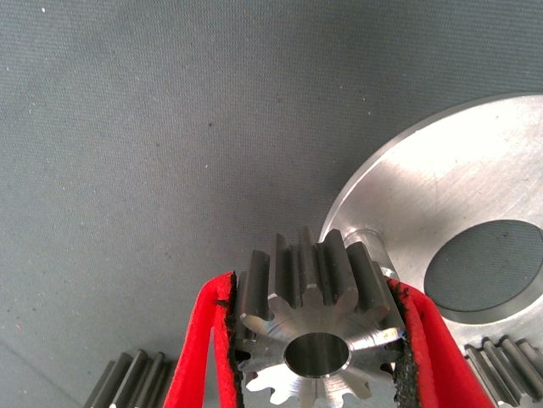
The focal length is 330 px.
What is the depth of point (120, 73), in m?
0.11
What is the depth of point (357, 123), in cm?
11.3
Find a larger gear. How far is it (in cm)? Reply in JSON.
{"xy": [319, 331], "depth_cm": 7.4}
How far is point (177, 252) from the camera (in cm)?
13.6
